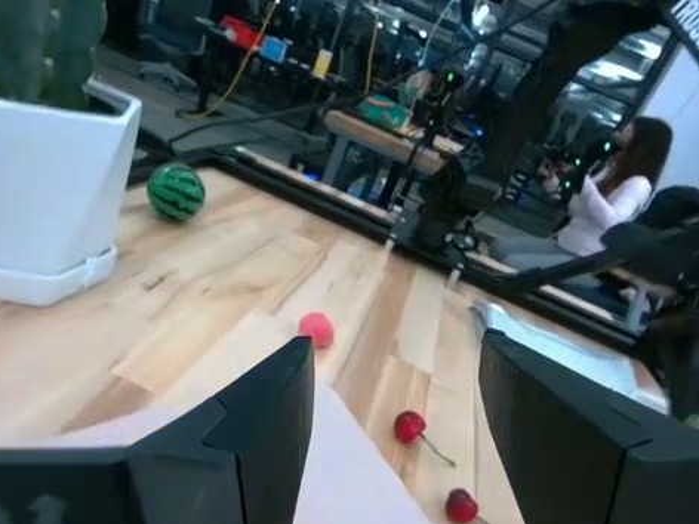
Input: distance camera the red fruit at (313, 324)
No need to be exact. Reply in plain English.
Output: Around 0.43 m.
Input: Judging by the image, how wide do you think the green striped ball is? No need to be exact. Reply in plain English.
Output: Close to 0.06 m.
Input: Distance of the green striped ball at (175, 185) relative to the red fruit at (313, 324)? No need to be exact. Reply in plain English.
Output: 0.23 m or so.
